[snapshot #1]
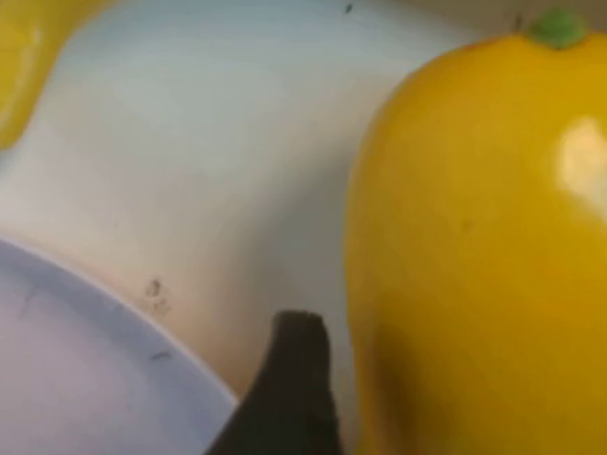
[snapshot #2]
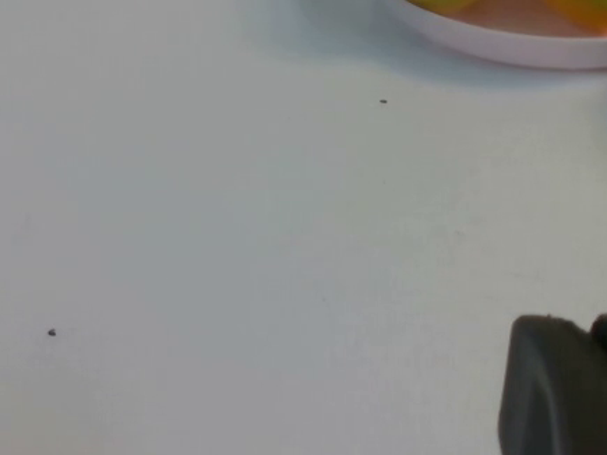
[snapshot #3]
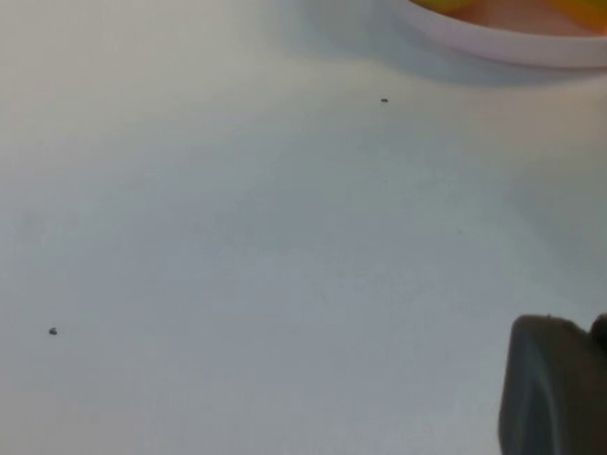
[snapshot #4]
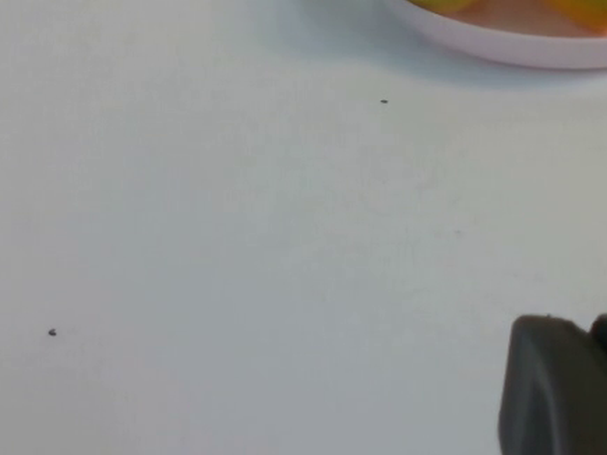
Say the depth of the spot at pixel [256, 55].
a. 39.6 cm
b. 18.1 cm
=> a
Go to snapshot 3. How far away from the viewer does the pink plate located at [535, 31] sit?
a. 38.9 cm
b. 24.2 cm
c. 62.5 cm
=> a
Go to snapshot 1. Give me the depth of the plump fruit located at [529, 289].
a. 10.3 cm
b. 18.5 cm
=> a
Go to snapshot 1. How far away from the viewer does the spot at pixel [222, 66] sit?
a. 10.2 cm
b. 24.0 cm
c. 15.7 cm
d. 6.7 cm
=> c
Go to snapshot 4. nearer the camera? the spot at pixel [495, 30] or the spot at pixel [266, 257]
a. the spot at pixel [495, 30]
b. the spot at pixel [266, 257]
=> b
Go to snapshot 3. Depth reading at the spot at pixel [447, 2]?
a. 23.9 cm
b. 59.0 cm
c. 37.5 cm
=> c
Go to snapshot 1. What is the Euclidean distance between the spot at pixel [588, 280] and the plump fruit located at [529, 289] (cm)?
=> 0.7 cm
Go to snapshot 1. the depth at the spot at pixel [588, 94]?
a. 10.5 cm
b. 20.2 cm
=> a
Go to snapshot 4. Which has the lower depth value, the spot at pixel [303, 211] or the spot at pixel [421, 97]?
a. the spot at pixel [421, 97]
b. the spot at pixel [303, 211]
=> b
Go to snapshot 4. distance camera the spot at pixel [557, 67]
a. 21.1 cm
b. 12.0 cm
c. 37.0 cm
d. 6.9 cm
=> c
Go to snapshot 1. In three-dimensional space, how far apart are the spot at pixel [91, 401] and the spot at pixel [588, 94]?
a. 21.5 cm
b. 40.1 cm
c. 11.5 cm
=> c
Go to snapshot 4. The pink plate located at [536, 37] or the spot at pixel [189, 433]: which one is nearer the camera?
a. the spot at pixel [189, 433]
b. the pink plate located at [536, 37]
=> a
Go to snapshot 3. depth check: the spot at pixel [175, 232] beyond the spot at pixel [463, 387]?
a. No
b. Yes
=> b
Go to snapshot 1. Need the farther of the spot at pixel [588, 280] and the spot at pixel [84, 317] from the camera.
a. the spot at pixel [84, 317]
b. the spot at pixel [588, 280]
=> a
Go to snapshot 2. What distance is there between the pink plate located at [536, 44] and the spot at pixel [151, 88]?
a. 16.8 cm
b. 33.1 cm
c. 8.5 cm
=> a
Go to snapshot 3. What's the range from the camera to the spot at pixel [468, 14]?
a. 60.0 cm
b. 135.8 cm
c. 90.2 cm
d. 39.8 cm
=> d
